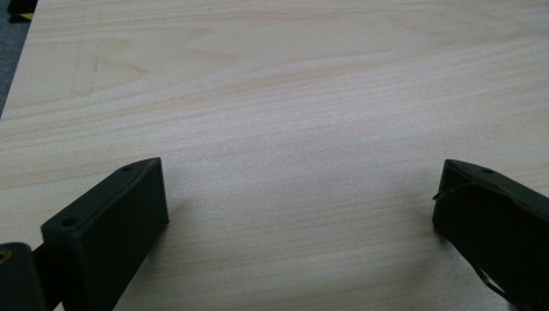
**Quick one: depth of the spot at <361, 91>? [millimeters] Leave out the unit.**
125

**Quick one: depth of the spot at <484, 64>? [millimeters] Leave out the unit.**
131

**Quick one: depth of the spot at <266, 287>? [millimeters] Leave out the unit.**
92

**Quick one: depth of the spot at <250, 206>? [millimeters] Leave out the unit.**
103

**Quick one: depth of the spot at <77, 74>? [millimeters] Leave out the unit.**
131

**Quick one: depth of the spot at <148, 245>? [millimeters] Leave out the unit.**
80

